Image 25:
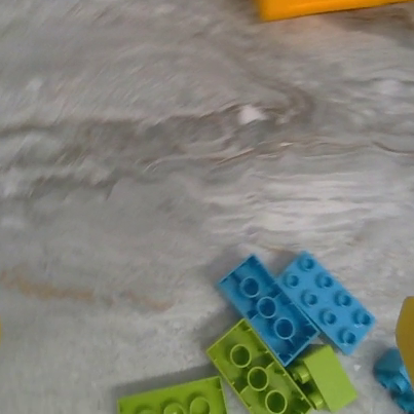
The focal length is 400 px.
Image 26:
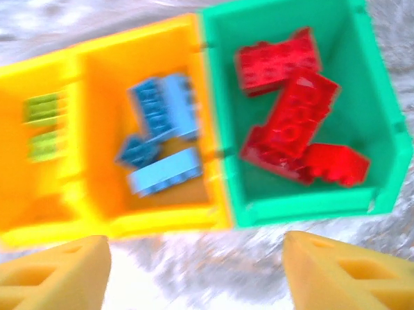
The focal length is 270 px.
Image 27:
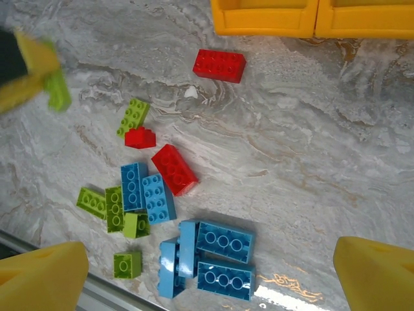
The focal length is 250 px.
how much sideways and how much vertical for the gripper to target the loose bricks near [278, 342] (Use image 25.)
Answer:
Right: 5.2 cm, down: 13.5 cm
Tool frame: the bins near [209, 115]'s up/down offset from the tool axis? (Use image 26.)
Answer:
Up: 0.4 cm
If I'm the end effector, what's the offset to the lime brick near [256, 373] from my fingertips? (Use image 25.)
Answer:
Right: 3.7 cm, down: 14.6 cm, forward: 9.8 cm
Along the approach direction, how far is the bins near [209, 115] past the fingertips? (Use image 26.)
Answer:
About 12.4 cm
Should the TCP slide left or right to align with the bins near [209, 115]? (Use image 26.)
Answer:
Right
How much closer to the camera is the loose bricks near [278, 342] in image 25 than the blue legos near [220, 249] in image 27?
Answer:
4.2 cm
